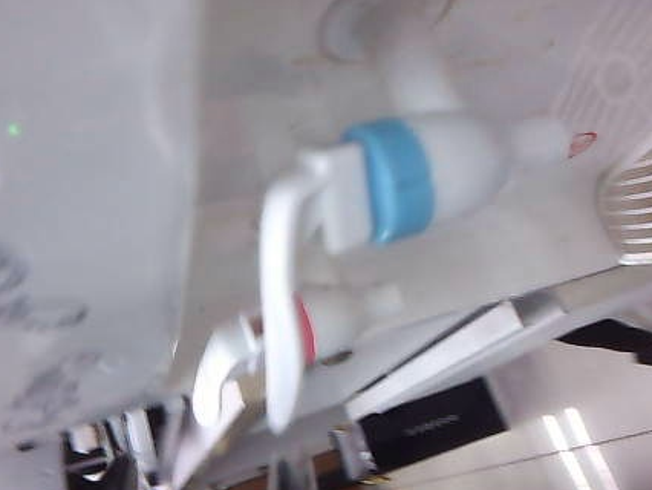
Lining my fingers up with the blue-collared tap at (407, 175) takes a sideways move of 3.5 centimetres to the right.
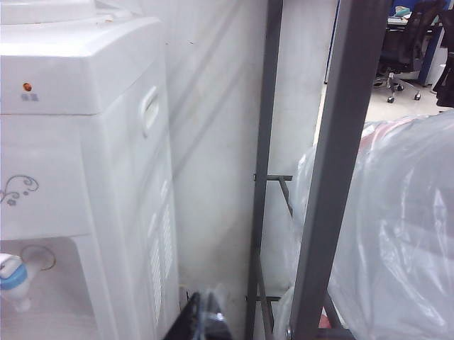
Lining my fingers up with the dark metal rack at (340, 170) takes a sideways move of 7.3 centimetres to the right.
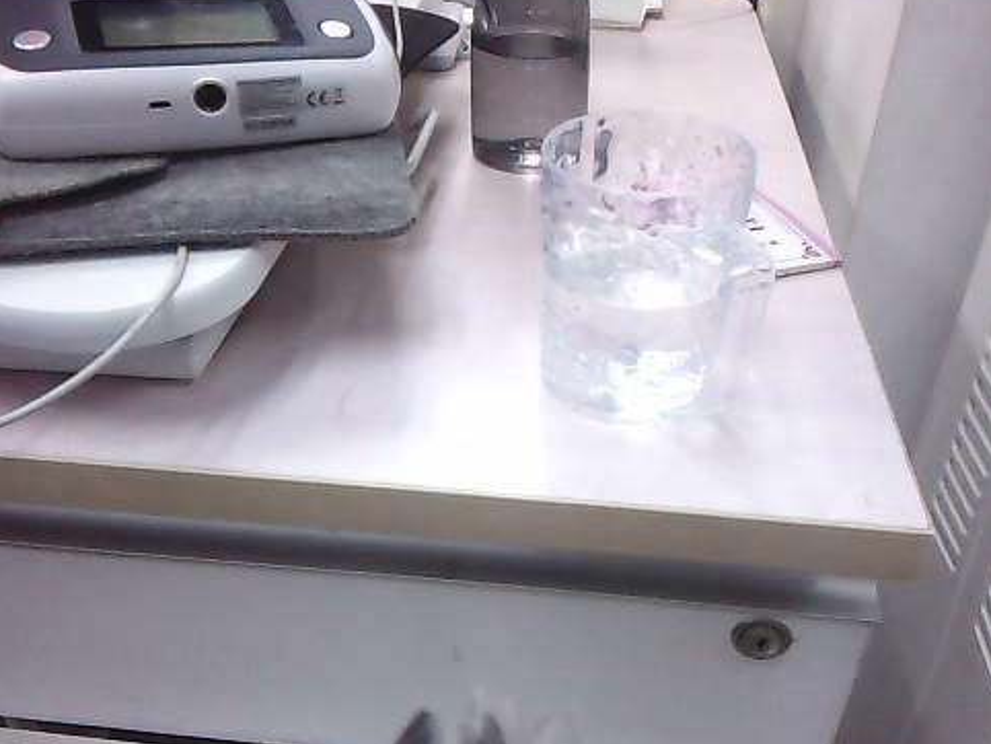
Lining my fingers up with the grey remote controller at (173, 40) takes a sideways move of 14.4 centimetres to the left.
